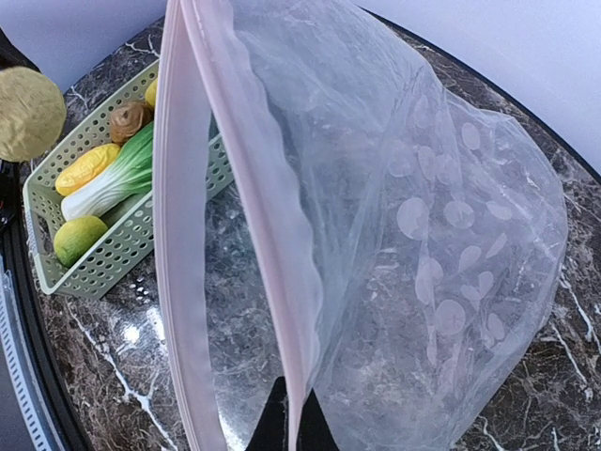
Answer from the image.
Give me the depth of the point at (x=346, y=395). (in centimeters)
Approximately 26.3 centimeters
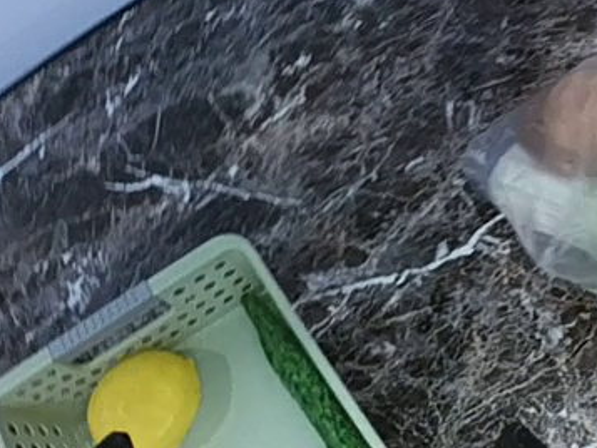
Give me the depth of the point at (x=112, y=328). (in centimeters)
Approximately 33.3 centimeters
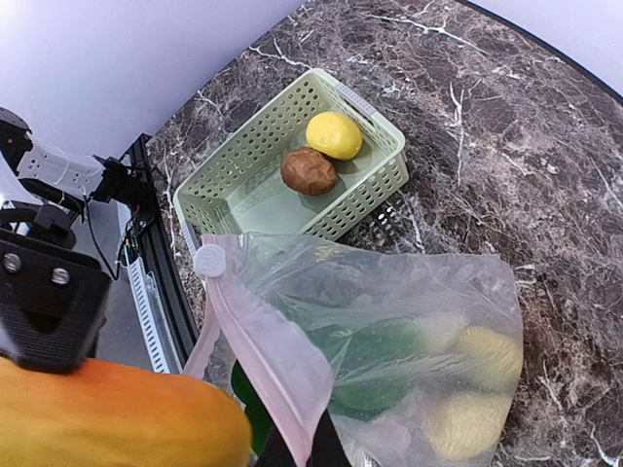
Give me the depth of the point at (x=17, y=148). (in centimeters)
Approximately 34.0 centimeters
